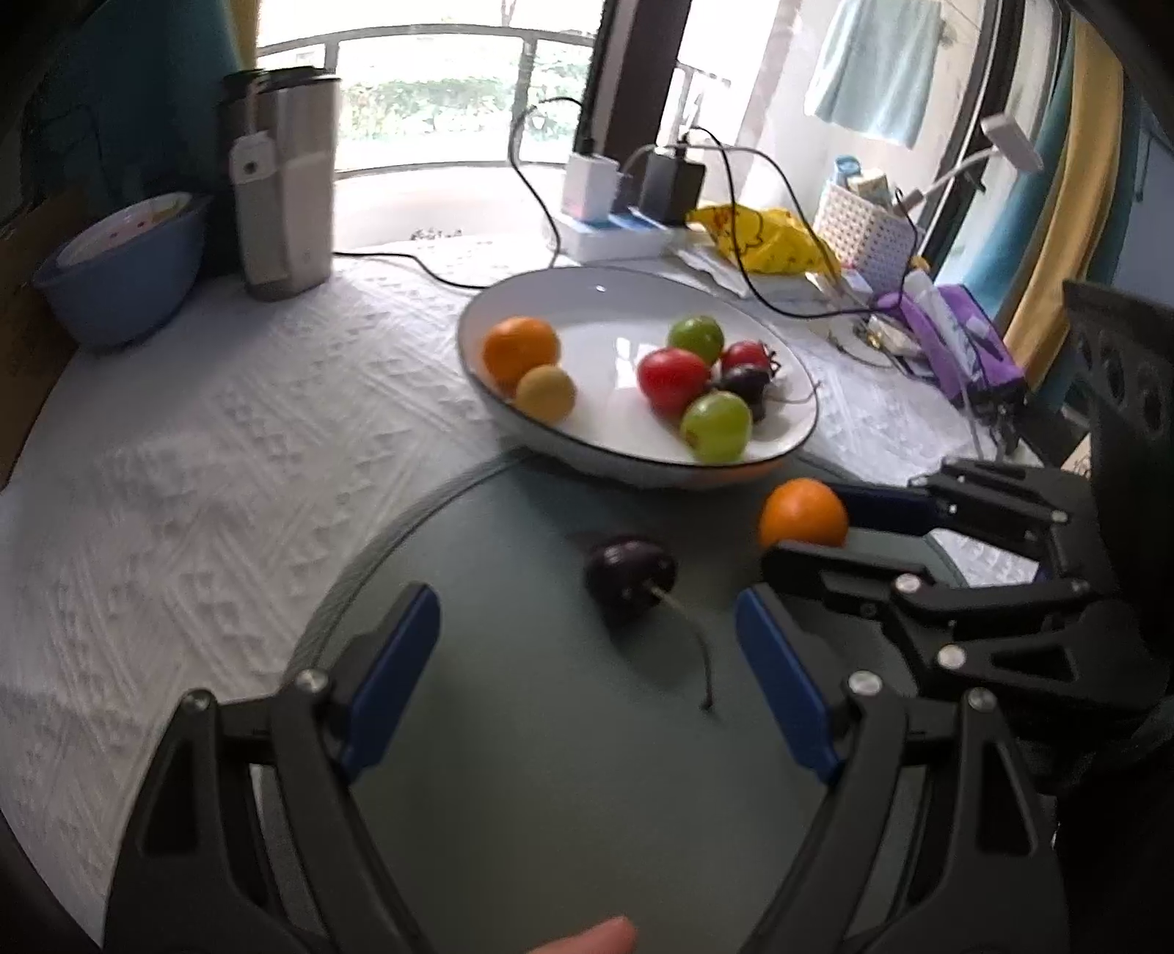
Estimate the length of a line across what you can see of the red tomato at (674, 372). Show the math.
Actual size ≈ 2.9 cm
Endpoints: (648, 400), (694, 353)
Apparent size = √((694 - 648)² + (400 - 353)²) = 66 px
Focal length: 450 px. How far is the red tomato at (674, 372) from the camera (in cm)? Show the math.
Depth = focal length × actual size / apparent size = 450 × 2.9 / 66 = 19.8 cm
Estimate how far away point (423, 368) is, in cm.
21.2
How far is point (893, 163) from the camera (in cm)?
95.0
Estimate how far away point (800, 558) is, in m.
0.124
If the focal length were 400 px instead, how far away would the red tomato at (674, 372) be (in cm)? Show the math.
Depth = focal length × actual size / apparent size = 400 × 2.9 / 66 = 17.6 cm
